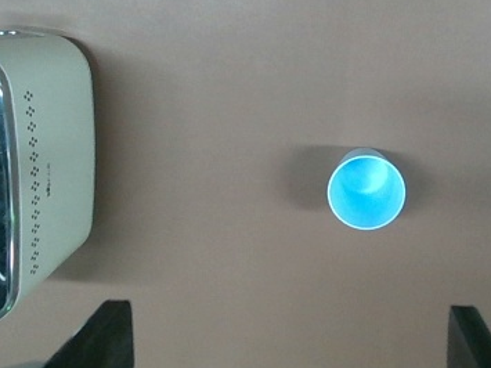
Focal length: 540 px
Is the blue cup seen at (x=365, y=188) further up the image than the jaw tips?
Yes
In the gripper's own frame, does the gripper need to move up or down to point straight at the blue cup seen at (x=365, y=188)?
Down
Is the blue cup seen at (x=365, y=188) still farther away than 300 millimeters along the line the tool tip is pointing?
Yes
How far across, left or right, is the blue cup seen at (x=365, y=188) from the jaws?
Right: 5.5 centimeters
